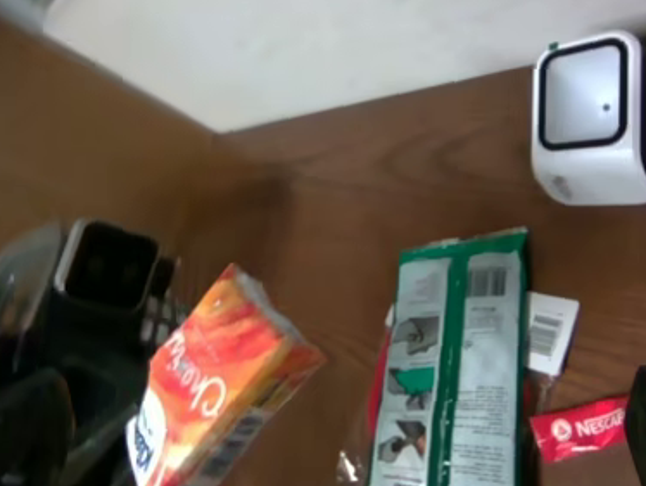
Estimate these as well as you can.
If the red foil packet near (576, 431) were pushed directly away from the orange packet near (234, 362), would it move to the left or right in the image?
A. left
B. right
Answer: B
Which way would a fan aimed from the orange packet near (234, 362) at the red foil packet near (576, 431) push the air, right or left as seen by the camera?
A. right
B. left
Answer: A
If the orange packet near (234, 362) and the red foil packet near (576, 431) swapped places, would the orange packet near (234, 362) end up farther from the camera than it is now?
A. yes
B. no
Answer: A
